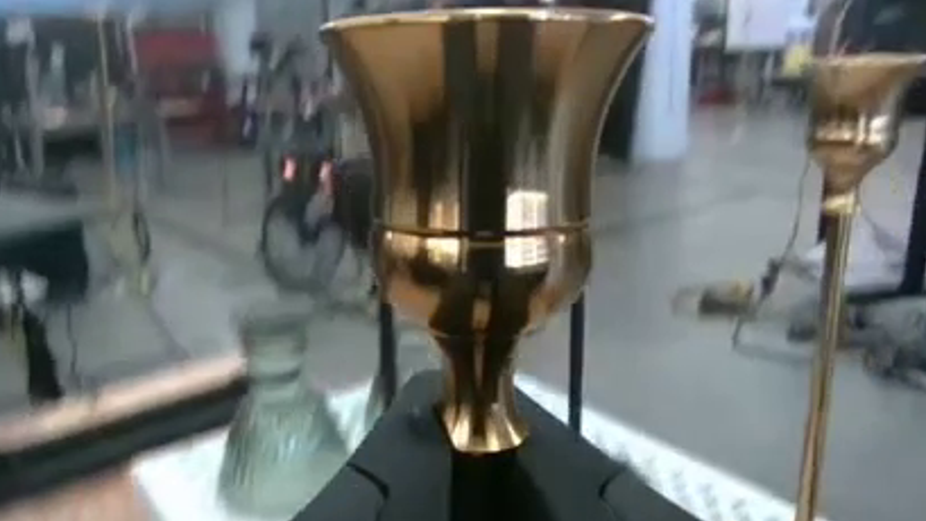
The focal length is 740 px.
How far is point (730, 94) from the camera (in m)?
5.391
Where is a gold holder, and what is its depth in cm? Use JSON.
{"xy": [478, 84], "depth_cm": 7.3}
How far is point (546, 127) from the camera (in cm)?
7.6
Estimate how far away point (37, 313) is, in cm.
146.9
